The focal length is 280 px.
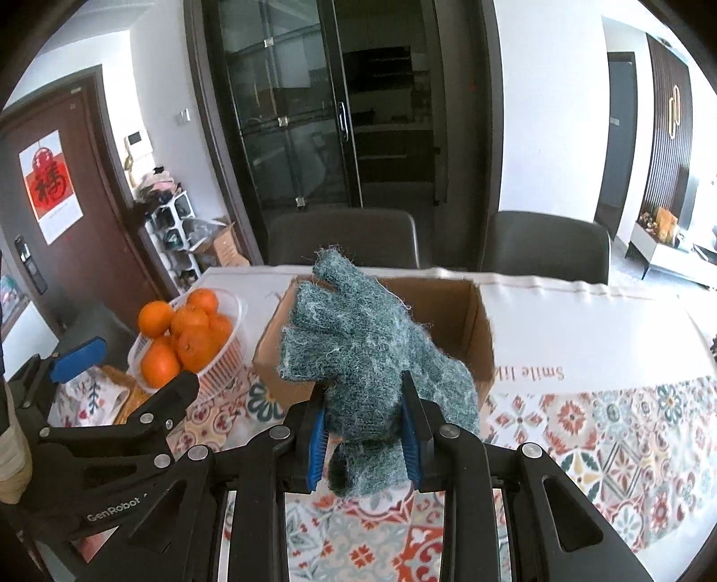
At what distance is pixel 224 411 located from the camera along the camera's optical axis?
38.2cm

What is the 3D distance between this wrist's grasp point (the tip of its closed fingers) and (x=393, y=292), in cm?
22.5

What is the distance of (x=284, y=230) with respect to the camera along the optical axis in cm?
64.3

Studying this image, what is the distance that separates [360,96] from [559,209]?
2721 millimetres

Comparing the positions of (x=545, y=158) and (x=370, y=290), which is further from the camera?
(x=545, y=158)

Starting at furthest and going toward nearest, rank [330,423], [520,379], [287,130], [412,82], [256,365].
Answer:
[412,82] > [287,130] > [520,379] > [256,365] > [330,423]

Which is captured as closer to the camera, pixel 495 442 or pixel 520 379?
pixel 495 442

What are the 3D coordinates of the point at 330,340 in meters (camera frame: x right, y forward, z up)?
(-0.012, 0.106, -0.012)

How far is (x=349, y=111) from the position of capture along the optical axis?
112.0 cm

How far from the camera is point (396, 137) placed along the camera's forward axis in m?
2.649

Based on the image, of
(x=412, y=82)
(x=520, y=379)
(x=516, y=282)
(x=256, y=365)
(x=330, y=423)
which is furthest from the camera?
(x=412, y=82)

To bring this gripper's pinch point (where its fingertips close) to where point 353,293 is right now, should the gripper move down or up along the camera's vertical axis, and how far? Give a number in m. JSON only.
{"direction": "up", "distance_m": 0.043}

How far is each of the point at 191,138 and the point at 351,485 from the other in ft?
6.149

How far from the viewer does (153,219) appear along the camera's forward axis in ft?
4.605

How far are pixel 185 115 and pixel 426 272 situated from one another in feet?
5.549

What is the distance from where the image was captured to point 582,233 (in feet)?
1.668

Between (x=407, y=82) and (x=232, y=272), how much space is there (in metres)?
3.135

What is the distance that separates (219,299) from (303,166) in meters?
1.160

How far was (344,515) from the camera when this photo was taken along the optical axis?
0.855 feet

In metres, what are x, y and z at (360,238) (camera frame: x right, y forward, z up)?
(-0.005, 0.608, 0.156)

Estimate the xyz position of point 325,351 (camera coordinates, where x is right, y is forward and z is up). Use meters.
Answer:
(-0.014, 0.103, -0.016)

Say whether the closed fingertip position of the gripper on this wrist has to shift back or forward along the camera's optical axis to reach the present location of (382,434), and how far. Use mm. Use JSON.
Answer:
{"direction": "back", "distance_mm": 29}

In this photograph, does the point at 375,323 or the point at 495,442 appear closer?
the point at 375,323

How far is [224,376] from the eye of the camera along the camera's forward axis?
0.401 m

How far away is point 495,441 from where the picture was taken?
304mm

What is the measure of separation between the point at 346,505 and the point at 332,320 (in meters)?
0.284

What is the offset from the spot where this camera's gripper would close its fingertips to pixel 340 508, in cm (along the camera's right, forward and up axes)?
(-2.8, 13.9, -20.4)
